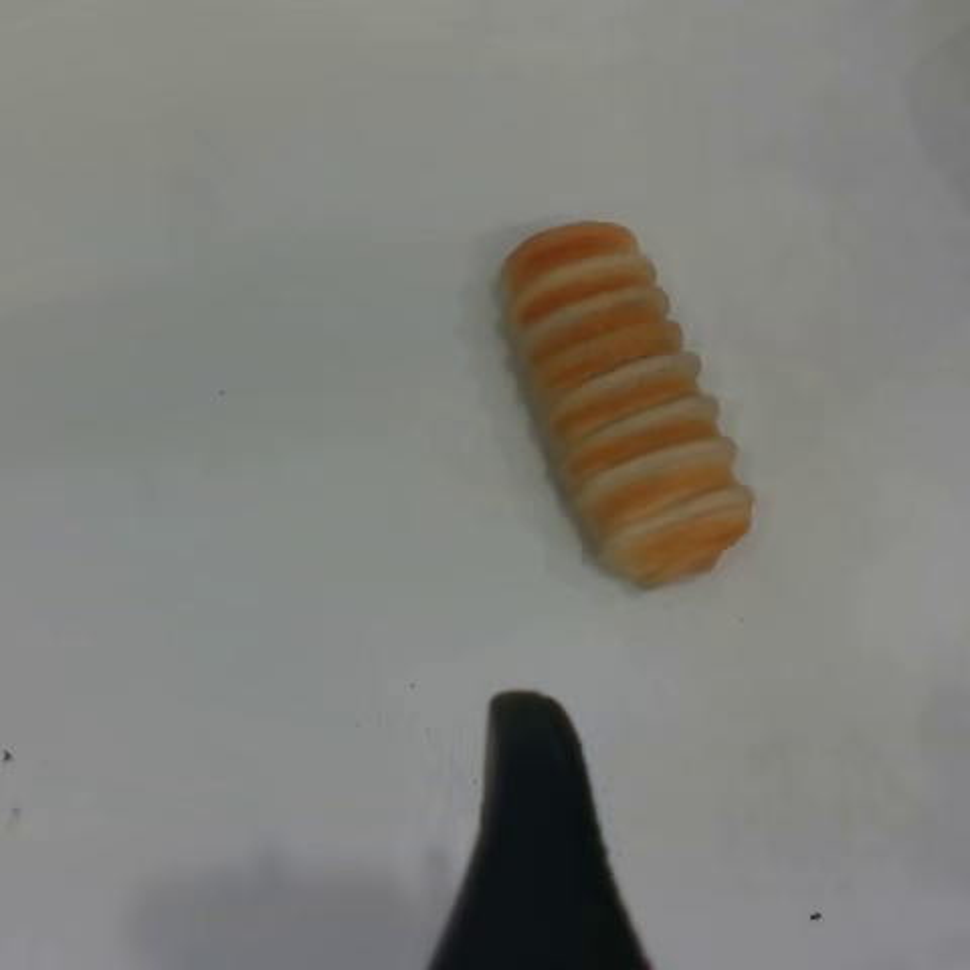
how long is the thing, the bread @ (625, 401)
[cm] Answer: 14.6
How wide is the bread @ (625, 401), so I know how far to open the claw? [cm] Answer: 6.5
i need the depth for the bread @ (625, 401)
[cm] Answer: 46.3
